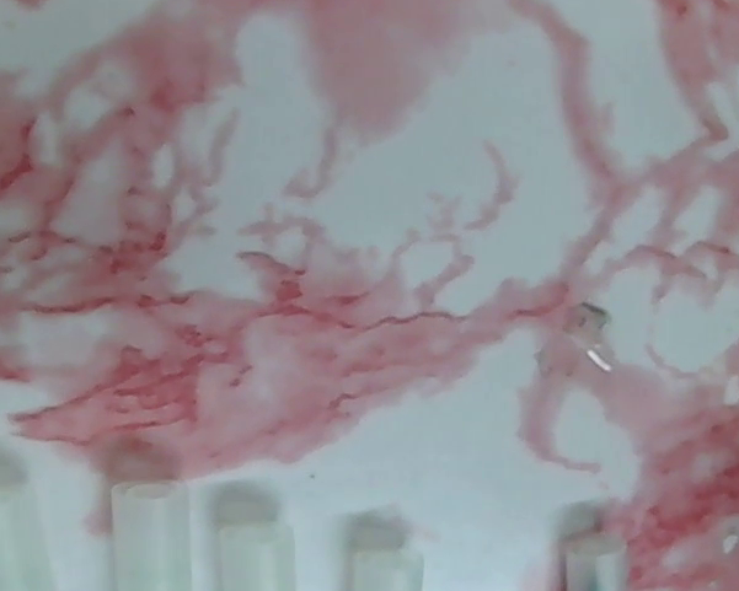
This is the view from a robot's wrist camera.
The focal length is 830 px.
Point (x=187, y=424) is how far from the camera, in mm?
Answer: 163
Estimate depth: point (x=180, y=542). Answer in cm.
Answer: 16.2
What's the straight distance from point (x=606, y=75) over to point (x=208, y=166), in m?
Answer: 0.099
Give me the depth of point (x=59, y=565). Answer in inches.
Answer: 6.1
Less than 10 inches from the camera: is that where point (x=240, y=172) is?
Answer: yes
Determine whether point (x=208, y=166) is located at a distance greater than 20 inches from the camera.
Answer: no
